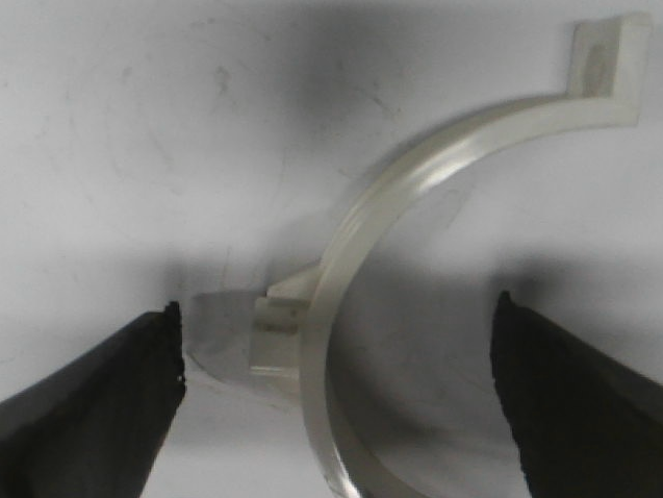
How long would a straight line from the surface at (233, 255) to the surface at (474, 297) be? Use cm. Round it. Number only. 6
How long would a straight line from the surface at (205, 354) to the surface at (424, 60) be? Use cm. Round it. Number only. 9
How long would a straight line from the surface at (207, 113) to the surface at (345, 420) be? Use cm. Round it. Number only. 9
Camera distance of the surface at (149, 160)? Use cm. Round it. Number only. 12
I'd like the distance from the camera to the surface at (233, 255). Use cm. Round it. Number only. 13
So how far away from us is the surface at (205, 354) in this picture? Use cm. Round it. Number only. 14
